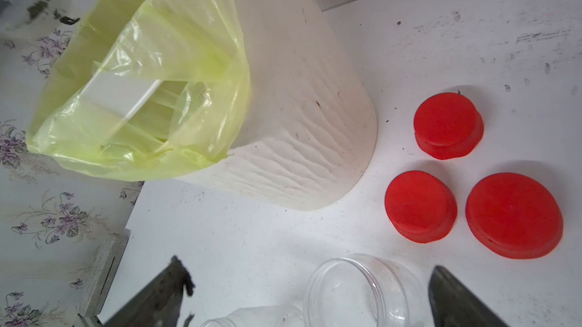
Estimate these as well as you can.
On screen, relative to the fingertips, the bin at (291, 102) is higher.
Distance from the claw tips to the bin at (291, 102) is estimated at 0.14 metres.
